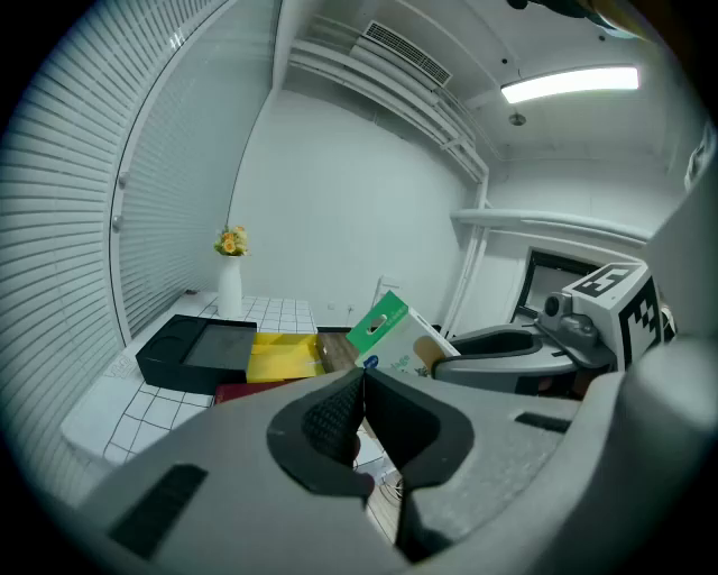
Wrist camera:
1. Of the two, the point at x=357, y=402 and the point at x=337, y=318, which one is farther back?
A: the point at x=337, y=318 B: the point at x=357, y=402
A
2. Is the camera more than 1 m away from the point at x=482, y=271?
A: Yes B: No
A
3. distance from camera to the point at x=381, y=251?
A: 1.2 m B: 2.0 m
B
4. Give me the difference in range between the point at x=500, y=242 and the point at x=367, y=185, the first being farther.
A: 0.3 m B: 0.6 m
A
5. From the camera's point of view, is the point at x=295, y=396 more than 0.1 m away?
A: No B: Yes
A
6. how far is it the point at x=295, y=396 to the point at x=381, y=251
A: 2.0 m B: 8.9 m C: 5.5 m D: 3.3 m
A
